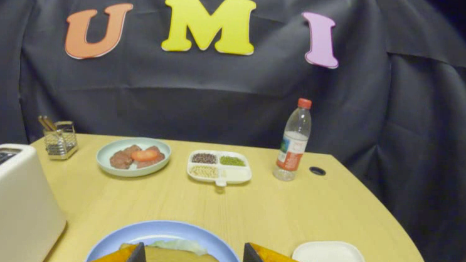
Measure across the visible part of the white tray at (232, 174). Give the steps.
Real span ≈ 16.2 cm
Edge pixels: (187, 166), (251, 170)
Span in the image = √((251 - 187)² + (170 - 166)²) = 64 px
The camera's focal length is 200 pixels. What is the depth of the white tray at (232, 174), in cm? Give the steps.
Distance = focal length × real span / span in the image = 200 × 16.2 / 64 = 50.6 cm
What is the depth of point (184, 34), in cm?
62.4
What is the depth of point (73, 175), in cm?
43.2
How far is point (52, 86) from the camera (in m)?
0.649
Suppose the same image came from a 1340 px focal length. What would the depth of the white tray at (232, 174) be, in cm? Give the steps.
Distance = focal length × real span / span in the image = 1340 × 16.2 / 64 = 339.2 cm
